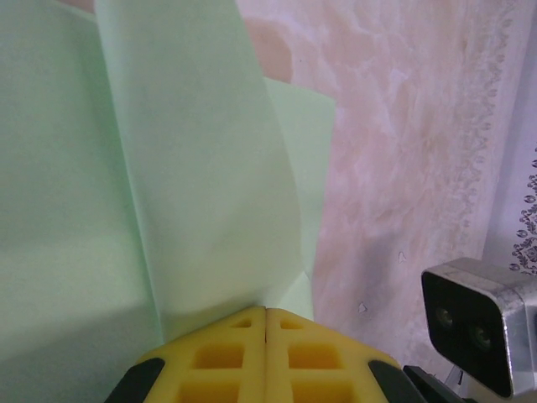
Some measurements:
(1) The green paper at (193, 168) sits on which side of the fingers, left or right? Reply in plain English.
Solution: From the hand's current position, the green paper at (193, 168) is to the left.
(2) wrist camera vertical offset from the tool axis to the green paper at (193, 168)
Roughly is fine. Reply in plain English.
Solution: The gripper's vertical error to the green paper at (193, 168), expressed in its own frame, is 5 centimetres up.
